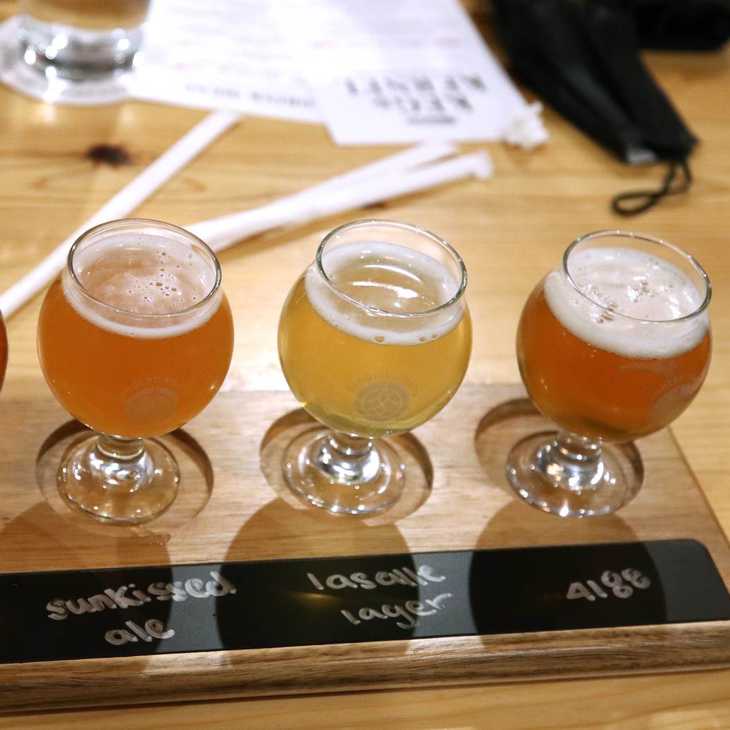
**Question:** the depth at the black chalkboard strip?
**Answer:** 56 cm

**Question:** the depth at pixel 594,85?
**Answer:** 81 cm

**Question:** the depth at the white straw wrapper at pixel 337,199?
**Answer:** 72 cm

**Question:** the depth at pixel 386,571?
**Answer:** 58 cm

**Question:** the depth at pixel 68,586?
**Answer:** 55 cm

